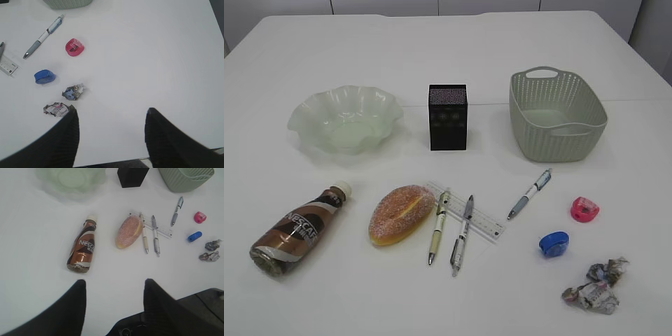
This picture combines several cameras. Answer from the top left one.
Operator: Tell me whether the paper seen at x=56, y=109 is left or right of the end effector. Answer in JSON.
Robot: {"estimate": "left"}
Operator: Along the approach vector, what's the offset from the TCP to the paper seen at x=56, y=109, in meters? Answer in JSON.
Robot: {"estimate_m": 0.20}
